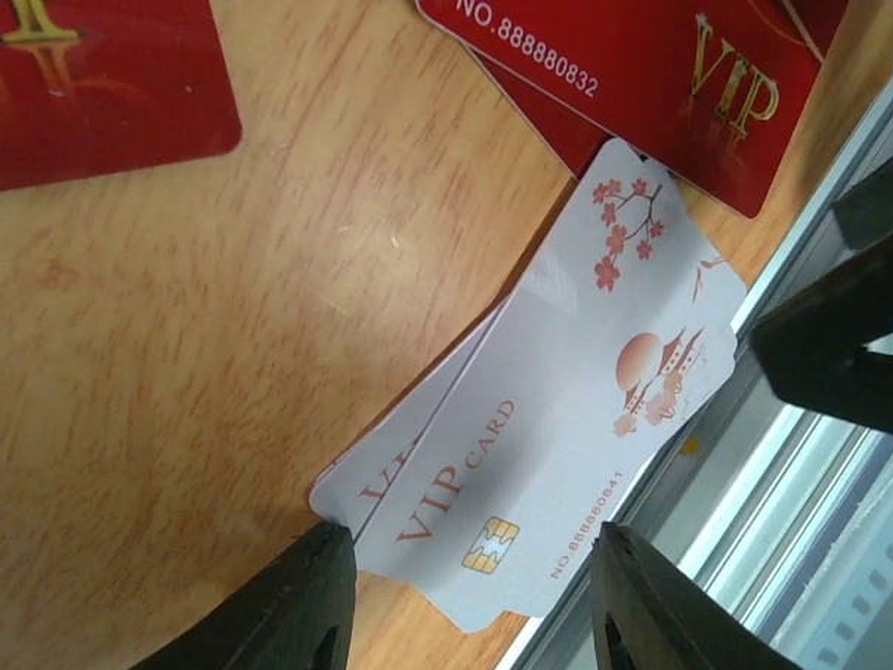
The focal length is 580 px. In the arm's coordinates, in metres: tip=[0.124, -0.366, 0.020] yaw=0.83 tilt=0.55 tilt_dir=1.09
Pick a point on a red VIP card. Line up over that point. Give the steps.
Red VIP card: pixel (116, 85)
Where the gripper would land: (440, 520)
Error right in the image ≈ -0.039 m
Error up in the image ≈ 0.070 m
Image right, in the arm's axes = (cos(yaw), sin(yaw)) = (cos(0.83), sin(0.83)) = (0.675, 0.738)
Image up, in the arm's axes = (-sin(yaw), cos(yaw)) = (-0.738, 0.675)
Move = error right × image right + error up × image up = -0.039 × (0.675, 0.738) + 0.070 × (-0.738, 0.675) = (-0.078, 0.018) m
New position = tip + move = (0.124, -0.366) + (-0.078, 0.018) = (0.046, -0.348) m
Length of the move = √((-0.078)² + 0.018²) = 0.080 m
Lined up before the move (within 0.02 m)? 0.080 ≥ 0.02, so no
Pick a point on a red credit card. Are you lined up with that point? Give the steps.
Red credit card: pixel (701, 82)
Where the gripper would land: (440, 520)
Error right in the image ≈ 0.052 m
Error up in the image ≈ 0.076 m
Image right, in the arm's axes = (cos(yaw), sin(yaw)) = (cos(0.83), sin(0.83)) = (0.675, 0.738)
Image up, in the arm's axes = (-sin(yaw), cos(yaw)) = (-0.738, 0.675)
Move = error right × image right + error up × image up = 0.052 × (0.675, 0.738) + 0.076 × (-0.738, 0.675) = (-0.021, 0.090) m
New position = tip + move = (0.124, -0.366) + (-0.021, 0.090) = (0.103, -0.276) m
Length of the move = √((-0.021)² + 0.090²) = 0.092 m
Lined up (within 0.02 m)? 0.092 ≥ 0.02, so no
